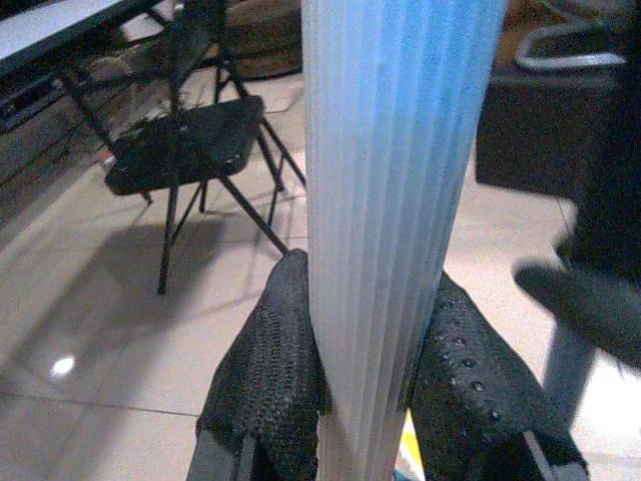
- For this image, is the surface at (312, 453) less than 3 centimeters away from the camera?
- No.
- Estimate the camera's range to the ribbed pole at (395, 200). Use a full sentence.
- In this image, the depth of the ribbed pole at (395, 200) is roughly 5.1 centimeters.
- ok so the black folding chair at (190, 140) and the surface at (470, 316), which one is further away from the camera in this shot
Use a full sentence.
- In terms of distance to the camera, between the black folding chair at (190, 140) and the surface at (470, 316) the larger belongs to the black folding chair at (190, 140).
